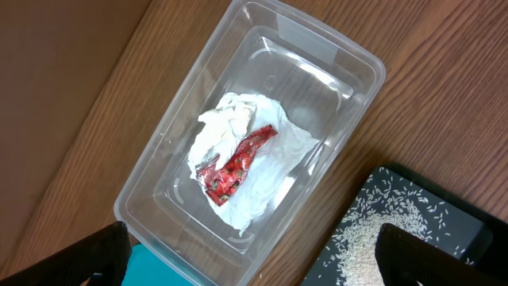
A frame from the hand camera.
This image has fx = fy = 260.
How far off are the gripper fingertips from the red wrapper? 0.282m.
